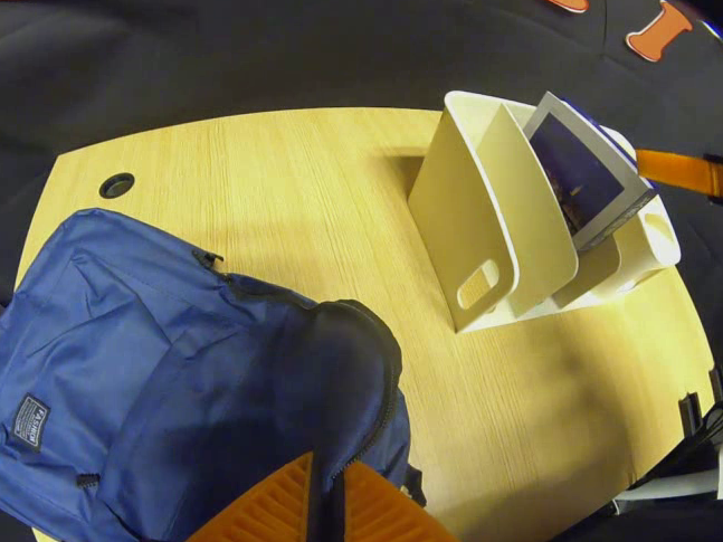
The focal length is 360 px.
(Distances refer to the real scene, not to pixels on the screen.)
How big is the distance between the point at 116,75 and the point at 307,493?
606 mm

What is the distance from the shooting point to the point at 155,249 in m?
0.24

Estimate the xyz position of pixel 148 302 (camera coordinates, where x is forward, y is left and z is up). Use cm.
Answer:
(23.4, 16.0, -2.3)

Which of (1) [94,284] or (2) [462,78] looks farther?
(2) [462,78]

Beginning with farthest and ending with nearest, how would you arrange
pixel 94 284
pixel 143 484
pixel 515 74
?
pixel 515 74 > pixel 94 284 > pixel 143 484

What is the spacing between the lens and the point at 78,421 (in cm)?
18.4

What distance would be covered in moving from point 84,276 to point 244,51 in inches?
16.43

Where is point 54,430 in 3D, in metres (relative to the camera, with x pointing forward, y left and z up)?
(0.171, 0.236, -0.132)

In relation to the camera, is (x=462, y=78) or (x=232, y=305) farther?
(x=462, y=78)

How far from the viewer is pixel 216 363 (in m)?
0.22

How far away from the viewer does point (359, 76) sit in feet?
1.58

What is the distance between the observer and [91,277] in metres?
0.22

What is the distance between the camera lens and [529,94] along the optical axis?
482 mm

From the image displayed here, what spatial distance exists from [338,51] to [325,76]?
0.06 metres

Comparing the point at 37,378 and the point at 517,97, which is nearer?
the point at 37,378

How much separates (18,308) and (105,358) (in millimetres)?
97

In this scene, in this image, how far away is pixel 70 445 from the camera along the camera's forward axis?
0.565 ft

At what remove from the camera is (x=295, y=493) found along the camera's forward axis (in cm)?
9.7

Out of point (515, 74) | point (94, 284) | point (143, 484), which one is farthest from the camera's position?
point (515, 74)

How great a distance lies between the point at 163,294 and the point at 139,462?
14.1cm

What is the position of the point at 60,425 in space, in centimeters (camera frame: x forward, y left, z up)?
(17.7, 23.0, -12.7)

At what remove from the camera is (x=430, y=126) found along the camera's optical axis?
526mm

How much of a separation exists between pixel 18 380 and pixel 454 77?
67.9 cm
